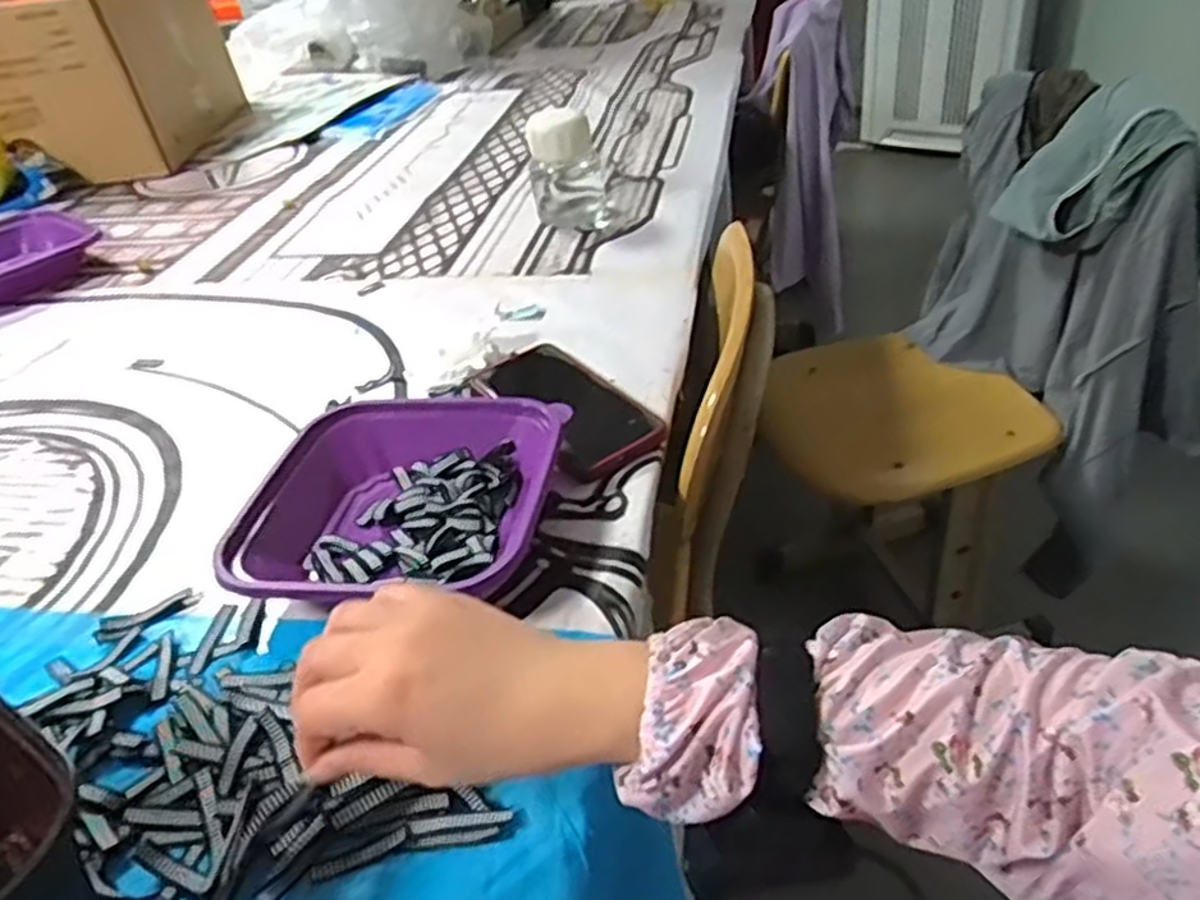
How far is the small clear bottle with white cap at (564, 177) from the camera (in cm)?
101.1
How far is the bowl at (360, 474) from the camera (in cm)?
56.0
